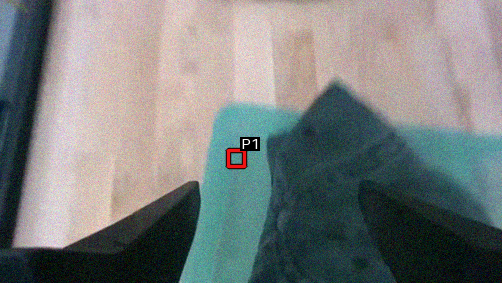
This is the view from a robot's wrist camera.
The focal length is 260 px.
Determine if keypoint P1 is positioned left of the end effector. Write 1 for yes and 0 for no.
1

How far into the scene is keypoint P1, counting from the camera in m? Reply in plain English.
Its depth is about 0.276 metres.

